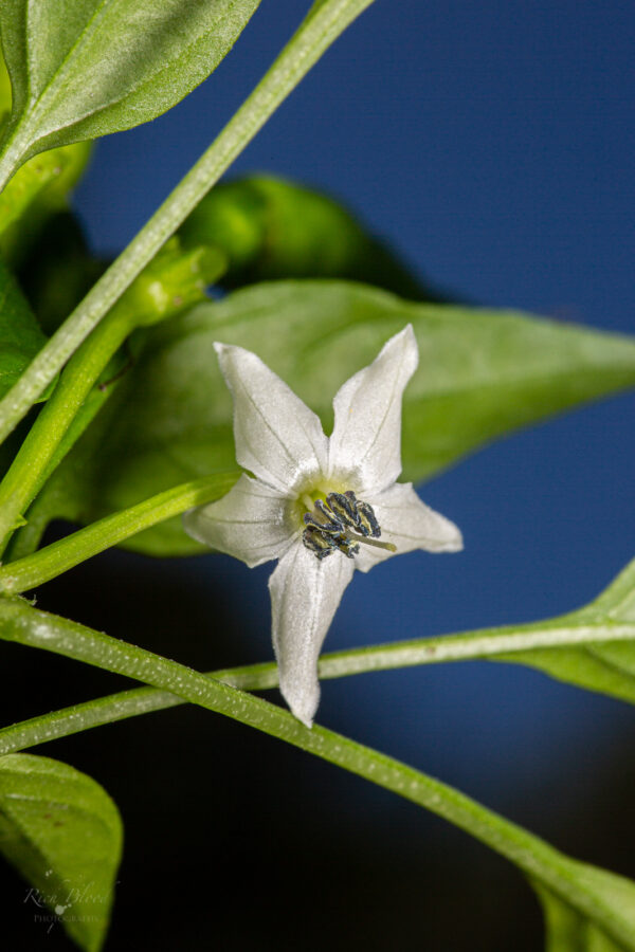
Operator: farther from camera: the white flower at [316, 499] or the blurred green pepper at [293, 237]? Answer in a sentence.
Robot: Between the white flower at [316, 499] and the blurred green pepper at [293, 237], the more distant from the lens is the blurred green pepper.
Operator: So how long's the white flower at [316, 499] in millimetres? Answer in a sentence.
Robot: Based on the photo, the length of the white flower at [316, 499] is estimated at 26 millimetres.
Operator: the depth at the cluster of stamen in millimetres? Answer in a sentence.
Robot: The distance from the camera to the cluster of stamen comes out to 97 millimetres.
